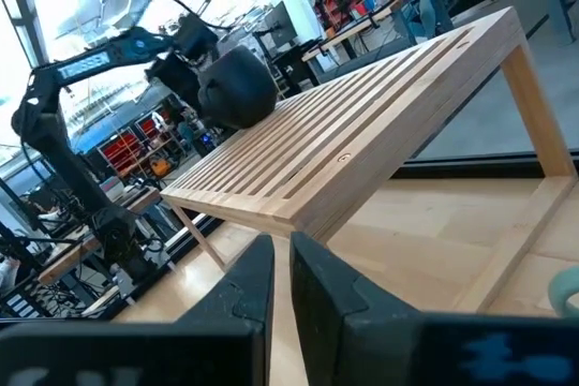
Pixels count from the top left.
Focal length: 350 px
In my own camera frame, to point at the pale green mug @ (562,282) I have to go down.
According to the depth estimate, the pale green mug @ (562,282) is 22.9 centimeters from the camera.
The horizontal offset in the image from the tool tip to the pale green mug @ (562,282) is 19.8 centimeters right.
